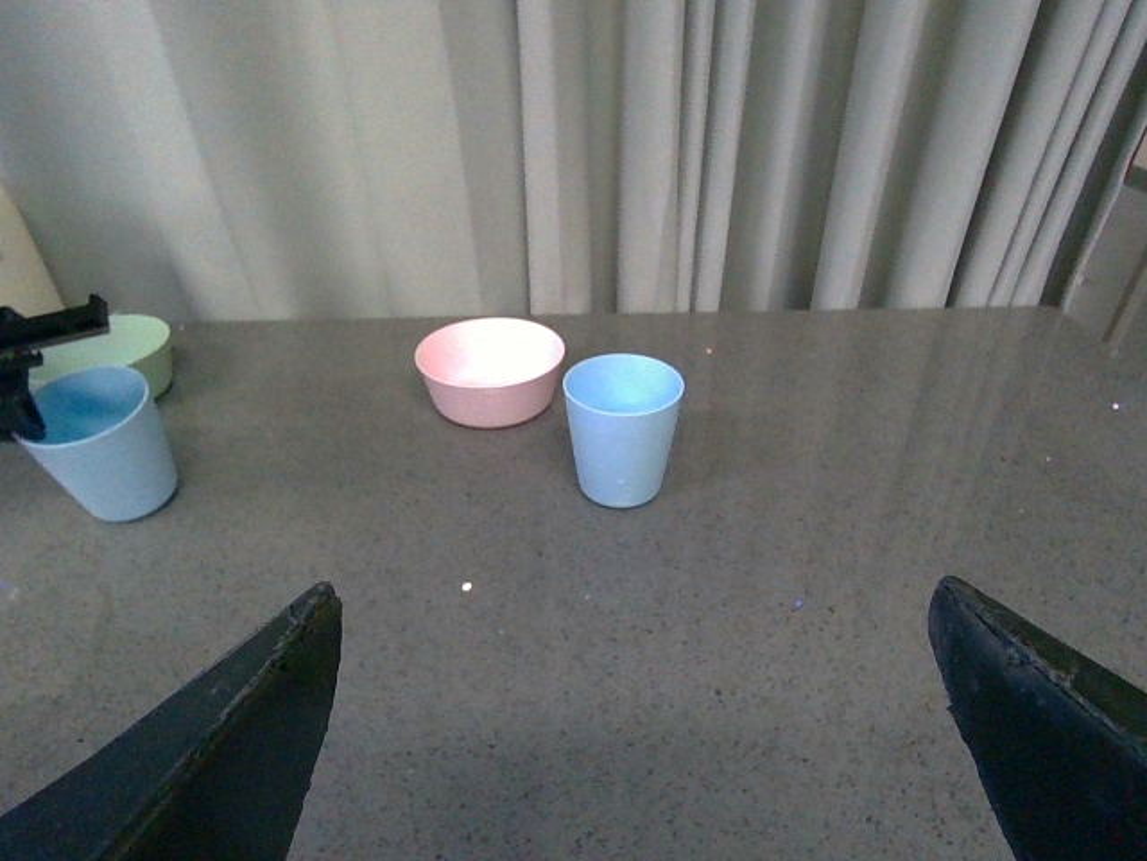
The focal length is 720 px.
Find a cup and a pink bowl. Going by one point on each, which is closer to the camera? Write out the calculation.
Cup: at (622, 395), depth ≈ 49.2 cm
Pink bowl: at (488, 368), depth ≈ 62.4 cm
Depths: 49.2 < 62.4
Closer: cup
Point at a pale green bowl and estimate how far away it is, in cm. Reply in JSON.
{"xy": [137, 341], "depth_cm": 63.1}
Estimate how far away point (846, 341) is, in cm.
68.0
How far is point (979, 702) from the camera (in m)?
0.089
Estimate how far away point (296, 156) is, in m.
0.655
